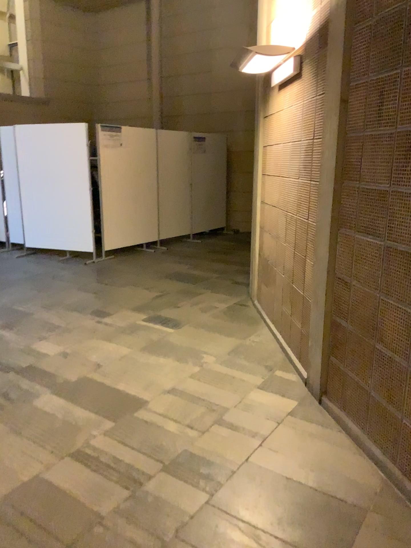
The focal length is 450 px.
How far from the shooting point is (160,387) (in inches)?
117

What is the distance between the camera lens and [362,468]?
2193 millimetres

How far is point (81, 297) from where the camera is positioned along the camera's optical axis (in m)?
4.90

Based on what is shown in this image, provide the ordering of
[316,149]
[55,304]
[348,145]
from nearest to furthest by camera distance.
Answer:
[348,145] < [316,149] < [55,304]

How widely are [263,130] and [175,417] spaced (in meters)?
2.59

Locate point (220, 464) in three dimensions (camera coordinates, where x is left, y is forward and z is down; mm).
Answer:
(-78, 2236, 967)

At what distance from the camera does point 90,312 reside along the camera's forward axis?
14.5 feet

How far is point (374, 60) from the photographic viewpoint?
2078mm

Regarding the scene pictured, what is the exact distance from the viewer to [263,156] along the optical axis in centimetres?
397

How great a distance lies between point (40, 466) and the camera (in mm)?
2207

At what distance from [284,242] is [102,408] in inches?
68.8

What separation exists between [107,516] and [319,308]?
62.8 inches

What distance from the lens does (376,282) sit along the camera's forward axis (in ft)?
7.07

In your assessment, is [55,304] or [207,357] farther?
[55,304]

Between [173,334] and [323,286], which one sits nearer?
[323,286]

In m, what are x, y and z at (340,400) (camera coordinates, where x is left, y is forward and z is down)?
(-0.77, 2.56, 0.75)

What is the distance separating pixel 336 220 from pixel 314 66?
3.13 ft

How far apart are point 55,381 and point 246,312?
2.01 meters

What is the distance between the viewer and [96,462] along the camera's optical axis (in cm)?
224

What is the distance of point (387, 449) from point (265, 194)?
2.37 metres

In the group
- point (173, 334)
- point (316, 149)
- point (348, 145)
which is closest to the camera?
point (348, 145)

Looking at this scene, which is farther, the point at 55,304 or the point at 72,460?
the point at 55,304

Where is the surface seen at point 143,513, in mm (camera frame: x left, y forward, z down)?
(259, 1923, 1040)
